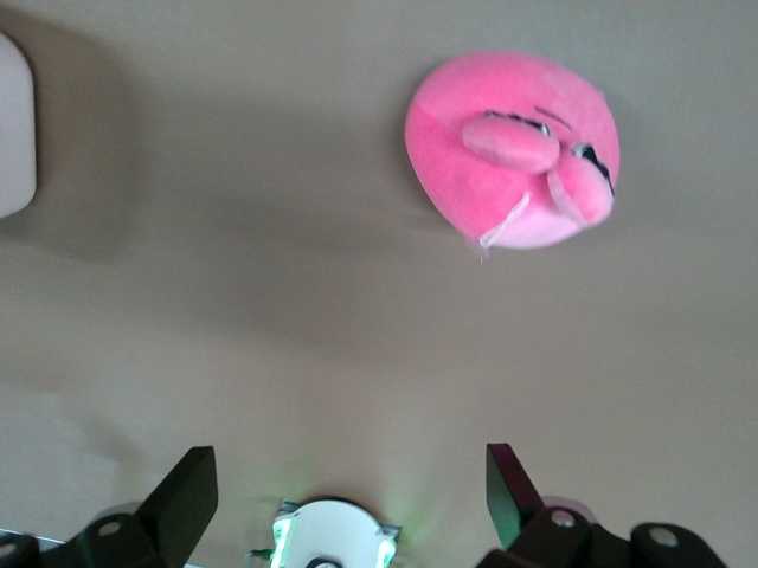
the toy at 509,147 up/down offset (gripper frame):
up by 13.2 cm
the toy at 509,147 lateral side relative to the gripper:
right
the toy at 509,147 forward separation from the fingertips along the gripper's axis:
14.1 cm
